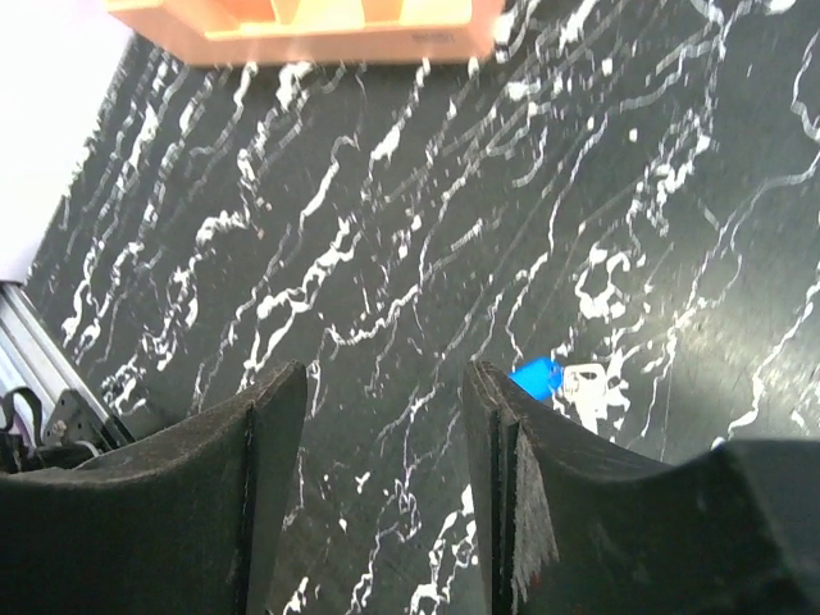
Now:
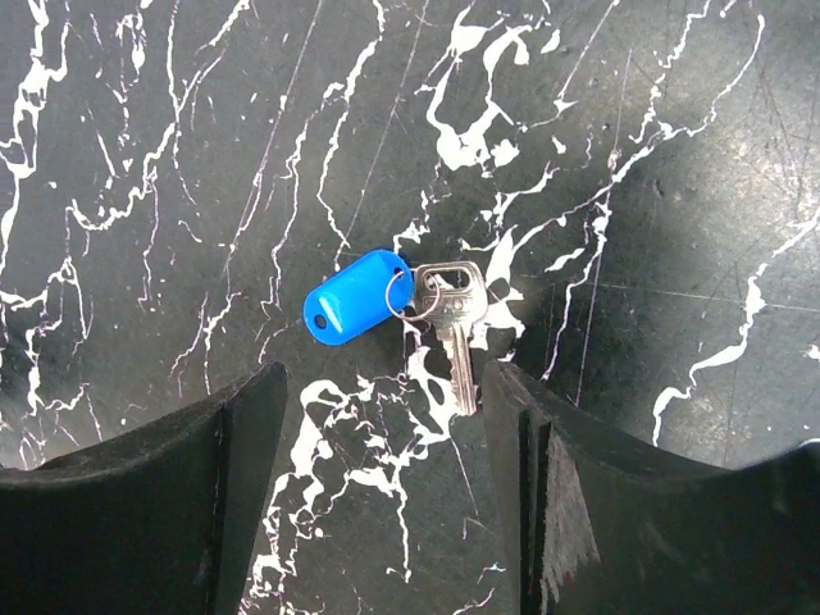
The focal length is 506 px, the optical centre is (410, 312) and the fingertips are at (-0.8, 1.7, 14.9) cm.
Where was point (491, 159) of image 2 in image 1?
[610, 314]
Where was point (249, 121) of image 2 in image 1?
[467, 286]
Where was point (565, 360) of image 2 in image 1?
[655, 423]
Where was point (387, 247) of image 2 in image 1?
[547, 356]
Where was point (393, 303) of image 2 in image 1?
[551, 387]
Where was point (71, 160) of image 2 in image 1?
[339, 302]
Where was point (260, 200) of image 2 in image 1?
[467, 329]
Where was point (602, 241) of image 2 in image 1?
[672, 355]
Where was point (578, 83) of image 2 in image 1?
[656, 279]
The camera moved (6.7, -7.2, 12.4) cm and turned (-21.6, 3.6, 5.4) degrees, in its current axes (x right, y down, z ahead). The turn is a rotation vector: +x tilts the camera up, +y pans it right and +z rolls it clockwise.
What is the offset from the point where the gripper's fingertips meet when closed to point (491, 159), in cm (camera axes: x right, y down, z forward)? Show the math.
Match in image 1: (610, 314)
Lens distortion: small
With the camera's turn undone = (610, 314) rotated by (21.6, -3.6, -5.4) degrees = (578, 97)
Shift in x = 578 − 491 = 87 px
Pixels from centre = 578 − 410 = 168 px
Depth = (focal length × move right − pixels from centre × move ahead) ÷ shift = (506 × 6.7 − 168 × 12.4) ÷ 87 = (3390.2 − 2083.2) ÷ 87 = 1307 ÷ 87 = 15.0 cm
Right of the camera = (x − centre x) × depth ÷ focal length = (491 − 410) × 15.0 ÷ 506 = 2.4 cm
Down from the camera = (y − centre y) × depth ÷ focal length = (159 − 312) × 15.0 ÷ 506 = -4.5 cm
Offset = (right, down, depth) − fingertips = (2.4, -4.5, 15.0) − (-0.8, 1.7, 14.9) = (3.2, -6.2, 0.1) cm
Between the fingers? no
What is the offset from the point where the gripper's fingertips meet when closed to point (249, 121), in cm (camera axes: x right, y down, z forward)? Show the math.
Match in image 1: (467, 286)
Lens distortion: small
With the camera's turn undone = (467, 286) rotated by (21.6, -3.6, -5.4) degrees = (426, 77)
Shift in x = 426 − 249 = 177 px
Pixels from centre = 426 − 410 = 16 px
Depth = (focal length × move right − pixels from centre × move ahead) ÷ shift = (506 × 6.7 − 16 × 12.4) ÷ 177 = (3390.2 − 198.4) ÷ 177 = 3191.8 ÷ 177 = 18.0 cm
Right of the camera = (x − centre x) × depth ÷ focal length = (249 − 410) × 18.0 ÷ 506 = -5.7 cm
Down from the camera = (y − centre y) × depth ÷ focal length = (121 − 312) × 18.0 ÷ 506 = -6.8 cm
Offset = (right, down, depth) − fingertips = (-5.7, -6.8, 18.0) − (-0.8, 1.7, 14.9) = (-4.9, -8.5, 3.1) cm
Between the fingers? no
